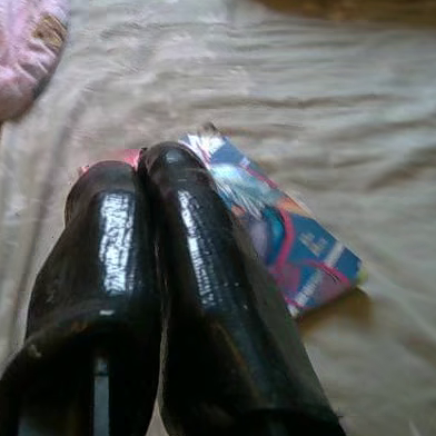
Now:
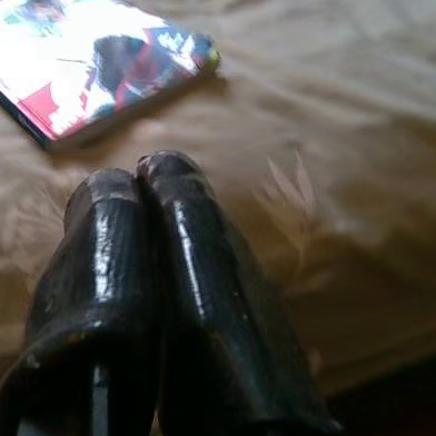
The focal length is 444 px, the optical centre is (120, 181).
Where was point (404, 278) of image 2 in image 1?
out of view
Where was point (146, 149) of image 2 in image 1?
hidden
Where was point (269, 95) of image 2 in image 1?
[416, 333]
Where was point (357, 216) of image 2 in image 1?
out of view
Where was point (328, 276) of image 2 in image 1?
out of view
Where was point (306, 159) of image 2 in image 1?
out of view
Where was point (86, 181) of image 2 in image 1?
on the gripper
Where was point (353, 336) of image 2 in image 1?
out of view
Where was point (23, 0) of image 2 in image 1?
hidden
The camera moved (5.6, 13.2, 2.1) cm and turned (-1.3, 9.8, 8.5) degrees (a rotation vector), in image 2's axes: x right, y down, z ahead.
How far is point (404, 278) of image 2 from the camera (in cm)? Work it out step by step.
Match in image 1: out of view, so can't triangulate
Depth by eye ≈ 28.3 cm
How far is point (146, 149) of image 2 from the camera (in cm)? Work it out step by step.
Match in image 1: hidden, so can't triangulate
Depth by eye ≈ 27.8 cm
